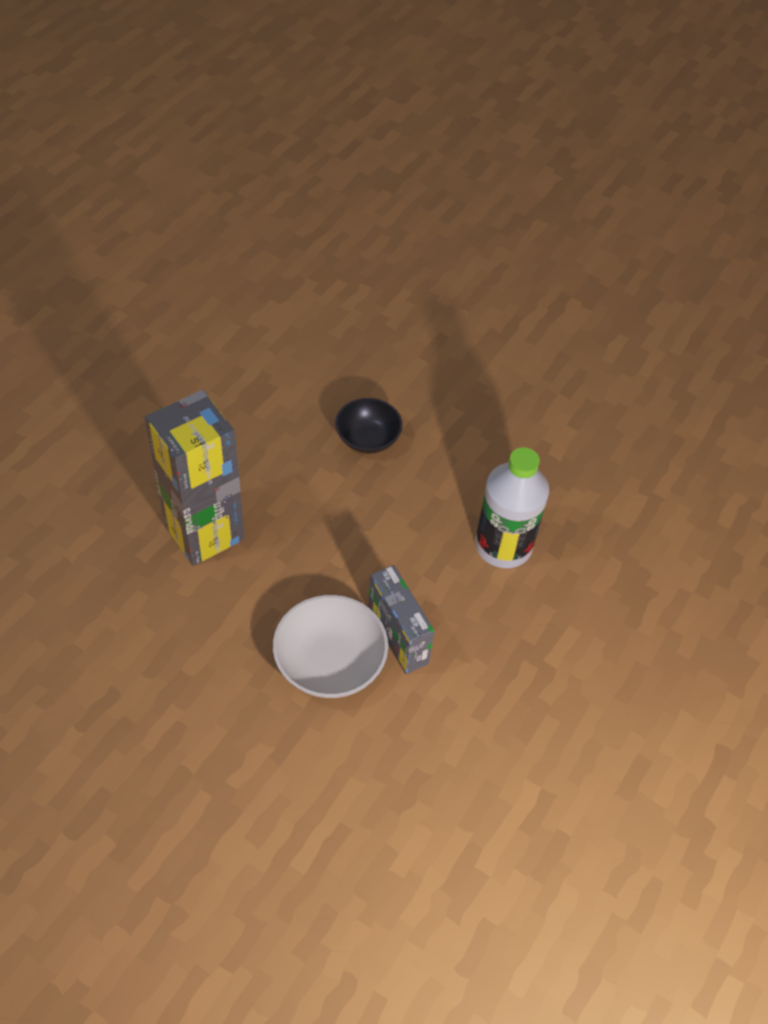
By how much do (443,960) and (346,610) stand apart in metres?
0.361

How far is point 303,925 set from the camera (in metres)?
1.039

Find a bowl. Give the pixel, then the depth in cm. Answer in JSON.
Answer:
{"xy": [368, 425], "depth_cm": 137.3}

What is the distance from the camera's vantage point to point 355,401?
136.2cm

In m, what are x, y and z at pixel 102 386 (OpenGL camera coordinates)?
(-0.343, 0.153, -1.392)

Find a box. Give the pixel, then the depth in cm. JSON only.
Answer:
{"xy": [401, 619], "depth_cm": 114.2}

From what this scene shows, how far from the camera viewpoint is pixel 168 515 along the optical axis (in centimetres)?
123.7

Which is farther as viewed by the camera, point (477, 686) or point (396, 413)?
point (396, 413)

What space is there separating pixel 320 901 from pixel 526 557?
435 mm

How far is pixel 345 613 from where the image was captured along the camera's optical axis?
1209 mm

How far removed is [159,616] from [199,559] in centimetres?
7.8

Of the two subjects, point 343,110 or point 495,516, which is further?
point 343,110

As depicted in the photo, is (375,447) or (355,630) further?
(375,447)

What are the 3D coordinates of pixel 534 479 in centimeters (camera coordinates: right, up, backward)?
(15.5, 3.3, -117.4)

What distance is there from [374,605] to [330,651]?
0.218 ft

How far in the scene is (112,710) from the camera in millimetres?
1150

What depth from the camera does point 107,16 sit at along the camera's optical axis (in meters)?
1.835

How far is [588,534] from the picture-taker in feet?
4.274

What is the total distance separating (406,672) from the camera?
1.185 m
